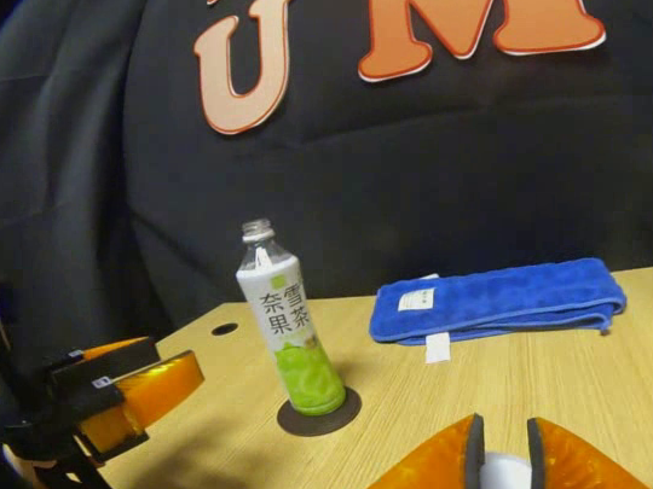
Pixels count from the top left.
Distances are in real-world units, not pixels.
Between pixel (608, 345) and pixel (214, 327), the distance is 0.729 meters.
The camera sees pixel (461, 137) at a depth of 0.555 meters.
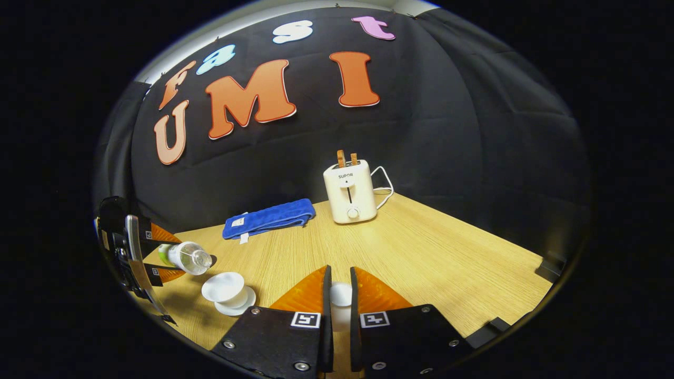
Between pixel (342, 236) and pixel (423, 263), the distance is 0.224 meters.
The camera sees pixel (436, 159) at a depth of 0.625 meters.
